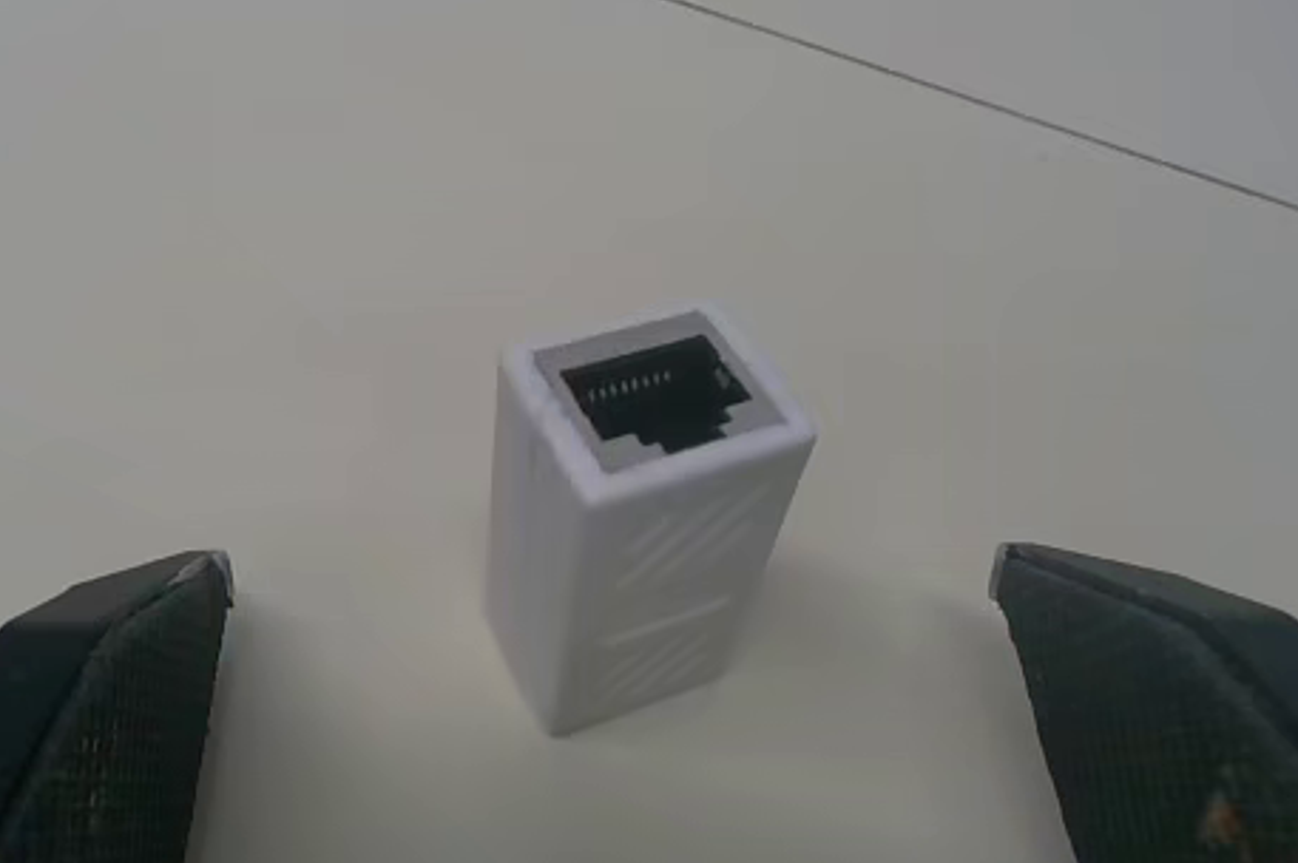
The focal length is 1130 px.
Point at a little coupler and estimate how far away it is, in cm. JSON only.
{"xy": [643, 515], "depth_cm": 8.5}
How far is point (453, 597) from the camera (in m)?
0.114
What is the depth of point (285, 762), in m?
0.105
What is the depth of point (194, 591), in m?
0.089
